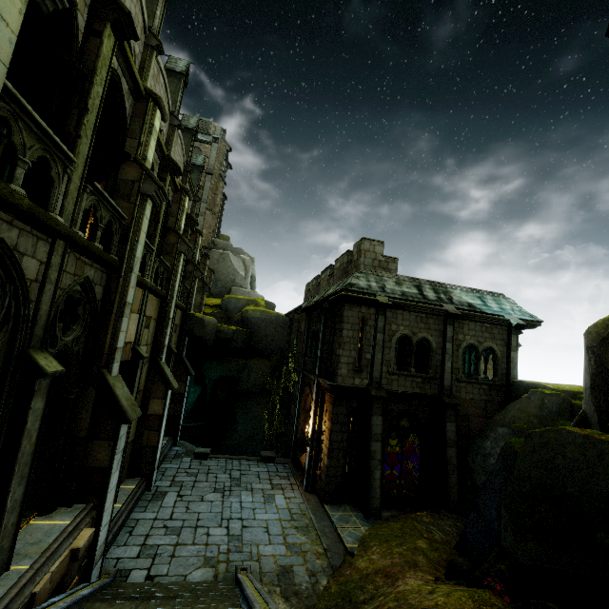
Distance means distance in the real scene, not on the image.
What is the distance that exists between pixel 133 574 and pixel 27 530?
3.73 meters

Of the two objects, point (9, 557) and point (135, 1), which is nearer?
point (9, 557)

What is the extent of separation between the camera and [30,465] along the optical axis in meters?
5.80

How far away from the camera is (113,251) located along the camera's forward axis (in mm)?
8578

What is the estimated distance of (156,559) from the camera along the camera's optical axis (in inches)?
372

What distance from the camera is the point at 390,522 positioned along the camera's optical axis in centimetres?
1252

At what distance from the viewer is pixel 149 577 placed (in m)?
8.77

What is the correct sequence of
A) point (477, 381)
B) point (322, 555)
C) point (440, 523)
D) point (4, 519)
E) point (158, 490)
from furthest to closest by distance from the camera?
point (477, 381)
point (158, 490)
point (440, 523)
point (322, 555)
point (4, 519)

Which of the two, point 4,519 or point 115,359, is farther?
point 115,359

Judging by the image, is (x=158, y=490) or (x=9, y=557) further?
(x=158, y=490)

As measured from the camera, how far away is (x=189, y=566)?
935 centimetres

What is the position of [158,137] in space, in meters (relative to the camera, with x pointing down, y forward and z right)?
(-6.20, 11.31, -5.43)

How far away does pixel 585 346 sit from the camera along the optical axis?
319 inches

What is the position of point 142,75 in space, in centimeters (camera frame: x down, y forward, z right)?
(-1174, 1562, -832)

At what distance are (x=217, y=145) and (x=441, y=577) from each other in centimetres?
4299

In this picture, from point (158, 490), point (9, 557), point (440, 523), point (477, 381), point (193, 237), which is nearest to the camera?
point (9, 557)

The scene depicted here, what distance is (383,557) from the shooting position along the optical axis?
9742 mm

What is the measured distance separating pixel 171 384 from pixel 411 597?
11.5 meters

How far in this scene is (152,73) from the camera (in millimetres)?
17531

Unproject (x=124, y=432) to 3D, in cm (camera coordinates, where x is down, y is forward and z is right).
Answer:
(366, 870, -515)

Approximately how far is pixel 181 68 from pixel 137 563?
28506 mm

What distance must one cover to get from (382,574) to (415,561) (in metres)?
1.19

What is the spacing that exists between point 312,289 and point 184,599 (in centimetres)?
2215
